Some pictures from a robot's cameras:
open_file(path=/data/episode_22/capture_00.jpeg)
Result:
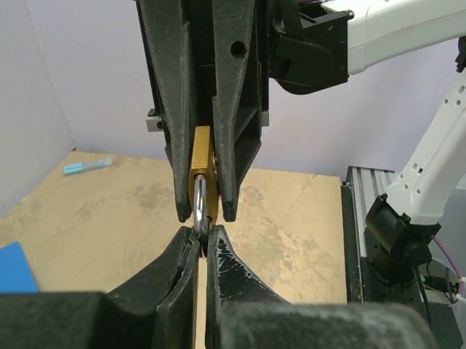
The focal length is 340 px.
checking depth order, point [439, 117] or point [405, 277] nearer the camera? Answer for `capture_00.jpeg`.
That would be point [439, 117].
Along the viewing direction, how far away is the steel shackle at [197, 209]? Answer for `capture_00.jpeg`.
Somewhere near 13.3 centimetres.
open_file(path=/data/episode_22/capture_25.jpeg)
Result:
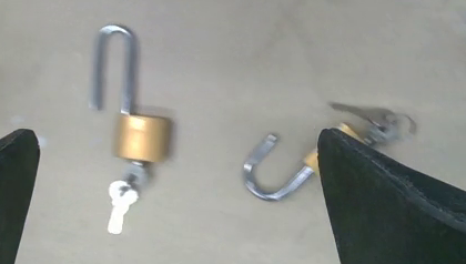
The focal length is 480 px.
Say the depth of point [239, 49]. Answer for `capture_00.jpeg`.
About 16.5 centimetres from the camera.
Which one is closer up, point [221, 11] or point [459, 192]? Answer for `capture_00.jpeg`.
That would be point [221, 11].
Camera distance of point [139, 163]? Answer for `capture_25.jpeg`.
Its depth is about 29.3 centimetres.
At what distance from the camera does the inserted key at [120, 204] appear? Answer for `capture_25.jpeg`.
29.9 centimetres or so.
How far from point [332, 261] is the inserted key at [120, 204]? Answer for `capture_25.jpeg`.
~13.0 centimetres
